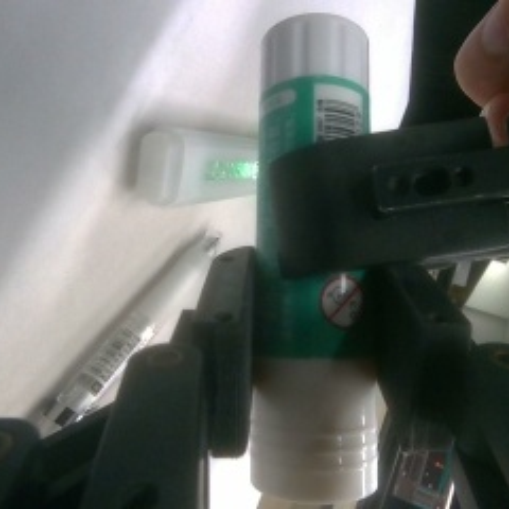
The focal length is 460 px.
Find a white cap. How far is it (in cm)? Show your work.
Location: (317, 43)
Endpoints: (264, 52), (368, 48)
Apparent span = sqrt((368 - 264)^2 + (52 - 48)^2) = 104 px
Real span: about 1.9 cm
Depth = focal length * real span / apparent span = 460 * 1.9 / 104 = 8.4 cm
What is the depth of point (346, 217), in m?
0.067
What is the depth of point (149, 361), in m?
0.067
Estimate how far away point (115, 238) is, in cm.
14.5
